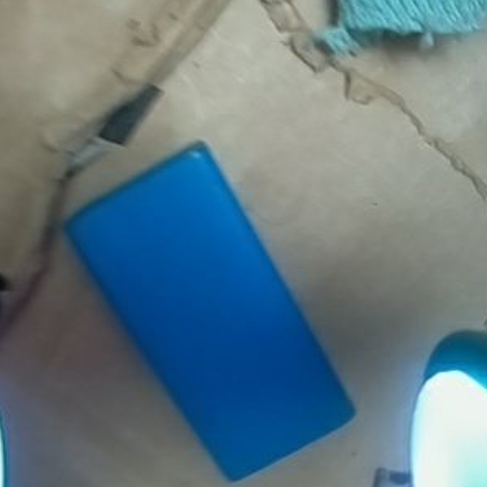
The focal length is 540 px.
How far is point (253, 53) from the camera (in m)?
0.108
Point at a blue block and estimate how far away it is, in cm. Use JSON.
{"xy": [179, 263], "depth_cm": 9.8}
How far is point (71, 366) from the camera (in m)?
0.113
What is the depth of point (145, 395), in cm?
11.5
